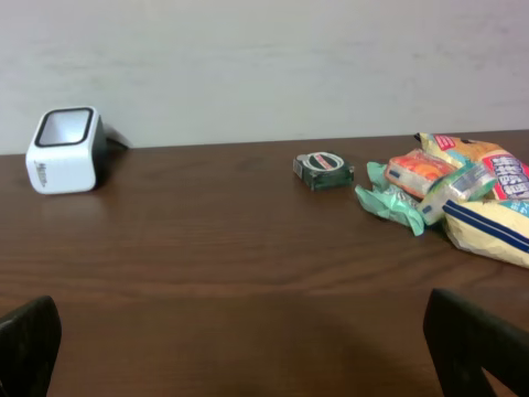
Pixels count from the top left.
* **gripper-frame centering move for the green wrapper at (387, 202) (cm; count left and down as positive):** -17.0, 10.3
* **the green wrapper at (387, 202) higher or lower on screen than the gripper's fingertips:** higher
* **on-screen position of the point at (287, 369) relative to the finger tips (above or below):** below
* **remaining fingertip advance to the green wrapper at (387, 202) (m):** 0.297
